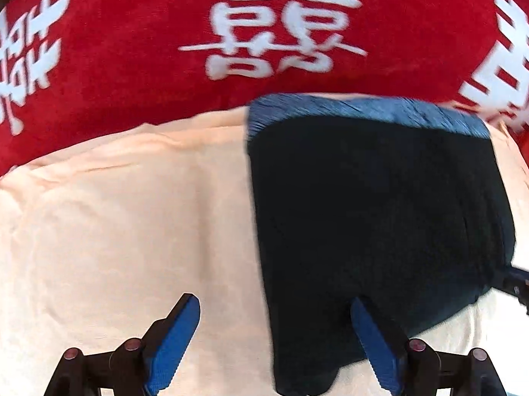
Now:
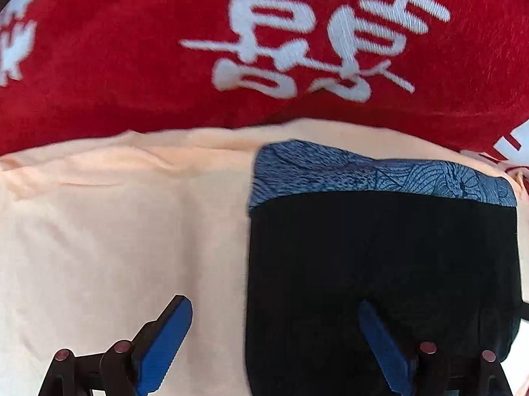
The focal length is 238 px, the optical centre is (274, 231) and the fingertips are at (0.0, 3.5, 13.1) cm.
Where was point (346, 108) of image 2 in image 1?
[315, 79]
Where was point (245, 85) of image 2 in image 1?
[232, 72]
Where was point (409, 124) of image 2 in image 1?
[374, 85]
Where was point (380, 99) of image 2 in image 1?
[341, 67]
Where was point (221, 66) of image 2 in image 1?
[212, 61]
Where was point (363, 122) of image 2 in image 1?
[334, 90]
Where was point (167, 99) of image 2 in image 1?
[173, 92]
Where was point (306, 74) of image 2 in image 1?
[275, 55]
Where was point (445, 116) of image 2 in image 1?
[401, 70]
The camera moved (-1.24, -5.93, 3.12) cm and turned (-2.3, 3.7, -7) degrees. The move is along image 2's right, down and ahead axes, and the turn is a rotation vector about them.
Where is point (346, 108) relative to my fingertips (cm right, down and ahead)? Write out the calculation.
Same point in image 1: (315, 79)
Lens distortion: too large to triangulate
Depth ~ 18.3 cm
Right of the camera ~ 6.4 cm
Down from the camera ~ -10.9 cm
Offset = (right, down, depth) - fingertips = (6.4, -10.9, 18.3) - (0.0, 3.5, 13.1) = (6.4, -14.4, 5.2) cm
Between the fingers? no
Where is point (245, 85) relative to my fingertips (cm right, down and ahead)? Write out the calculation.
Same point in image 1: (232, 72)
Lens distortion: too large to triangulate
Depth ~ 15.6 cm
Right of the camera ~ -2.2 cm
Down from the camera ~ -11.3 cm
Offset = (right, down, depth) - fingertips = (-2.2, -11.3, 15.6) - (0.0, 3.5, 13.1) = (-2.2, -14.8, 2.5) cm
Between the fingers? no
